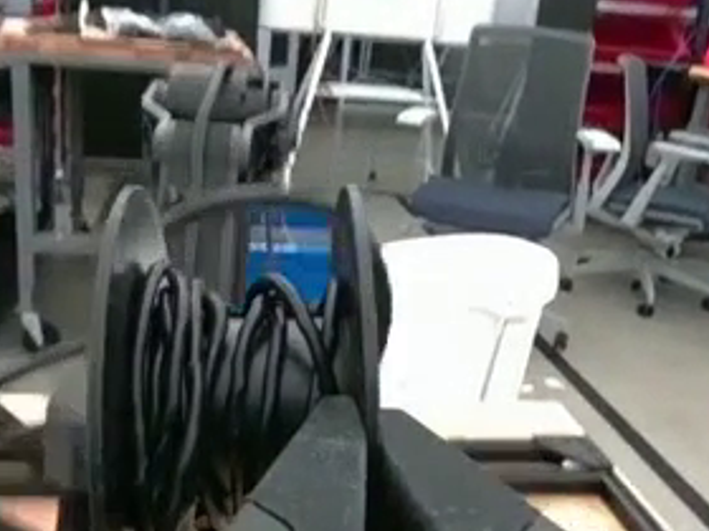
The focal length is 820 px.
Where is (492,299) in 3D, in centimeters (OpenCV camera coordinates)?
(30.1, 7.8, 184.5)

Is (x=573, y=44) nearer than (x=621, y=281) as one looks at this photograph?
Yes

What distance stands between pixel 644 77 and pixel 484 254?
1945 millimetres

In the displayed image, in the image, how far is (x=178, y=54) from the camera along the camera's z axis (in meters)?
2.270

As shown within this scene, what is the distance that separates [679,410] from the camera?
2.684m

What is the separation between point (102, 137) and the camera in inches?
133.72

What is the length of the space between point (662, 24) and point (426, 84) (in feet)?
4.275

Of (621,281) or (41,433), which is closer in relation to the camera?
(41,433)

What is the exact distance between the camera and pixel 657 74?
3.921m

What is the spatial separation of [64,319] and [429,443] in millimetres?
2800

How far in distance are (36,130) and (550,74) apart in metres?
1.753

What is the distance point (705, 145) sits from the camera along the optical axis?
3.538 metres

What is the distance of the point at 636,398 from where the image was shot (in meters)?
2.750

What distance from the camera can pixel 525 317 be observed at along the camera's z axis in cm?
191.9

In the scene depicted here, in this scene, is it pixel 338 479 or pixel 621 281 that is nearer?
pixel 338 479

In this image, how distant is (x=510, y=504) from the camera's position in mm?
76

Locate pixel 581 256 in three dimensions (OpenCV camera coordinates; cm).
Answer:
(97.4, -3.4, 364.6)

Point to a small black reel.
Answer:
[213, 408]
